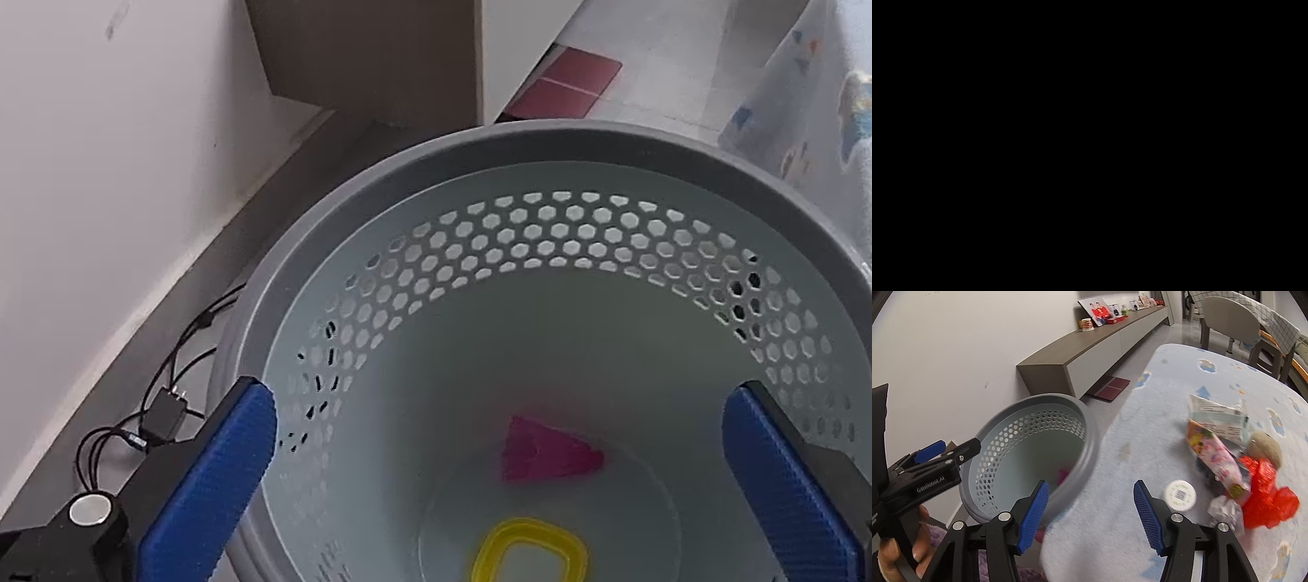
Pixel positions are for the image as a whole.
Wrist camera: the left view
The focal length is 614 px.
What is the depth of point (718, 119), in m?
1.045
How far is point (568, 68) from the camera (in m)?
1.119
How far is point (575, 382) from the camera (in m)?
0.394
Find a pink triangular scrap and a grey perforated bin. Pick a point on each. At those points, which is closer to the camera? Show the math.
Pink triangular scrap: at (546, 450), depth ≈ 41.6 cm
Grey perforated bin: at (561, 140), depth ≈ 28.9 cm
Depths: 28.9 < 41.6
Answer: grey perforated bin
